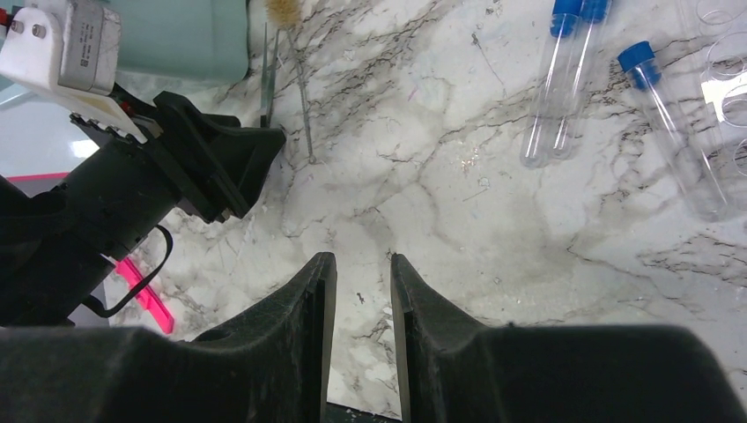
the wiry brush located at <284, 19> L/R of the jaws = Left
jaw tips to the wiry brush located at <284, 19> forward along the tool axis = 0.250 metres
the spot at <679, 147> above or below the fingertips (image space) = Above
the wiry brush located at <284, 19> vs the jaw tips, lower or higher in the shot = Higher
